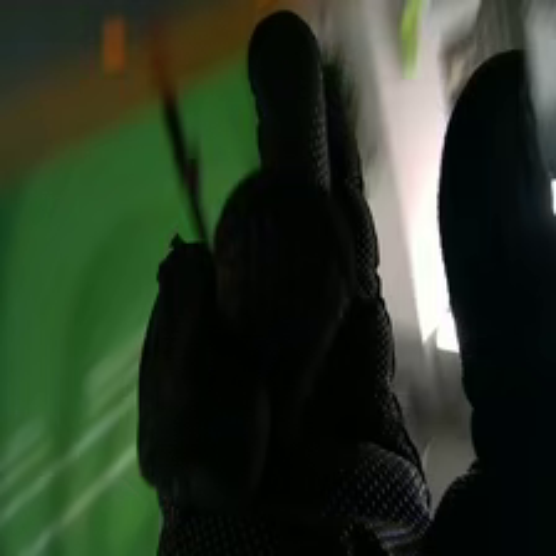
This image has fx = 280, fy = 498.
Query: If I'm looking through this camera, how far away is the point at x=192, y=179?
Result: Approximately 40.2 centimeters
